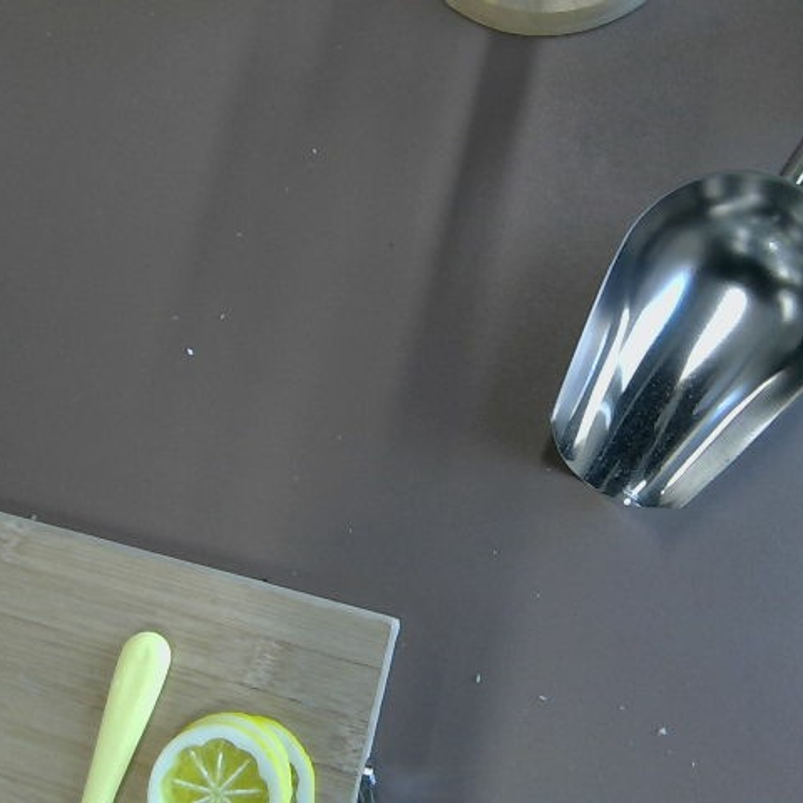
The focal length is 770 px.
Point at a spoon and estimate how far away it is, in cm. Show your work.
Pixel: (144, 659)
Edges: (104, 712), (144, 726)
Size in the image = √((144 - 104)² + (726 - 712)²) = 42 px
Real size ≈ 1.8 cm
Depth = focal length × real size / size in the image = 770 × 1.8 / 42 = 33.0 cm
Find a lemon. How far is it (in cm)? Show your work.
Pixel: (218, 762)
Edges: (158, 758), (286, 758)
Size in the image = 286 - 158 = 128 px
Real size ≈ 5.5 cm
Depth = focal length × real size / size in the image = 770 × 5.5 / 128 = 33.1 cm
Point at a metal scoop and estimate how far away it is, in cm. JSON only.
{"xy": [725, 305], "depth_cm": 33.3}
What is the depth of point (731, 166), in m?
0.370
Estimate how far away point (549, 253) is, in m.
0.372
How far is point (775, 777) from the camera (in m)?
0.325
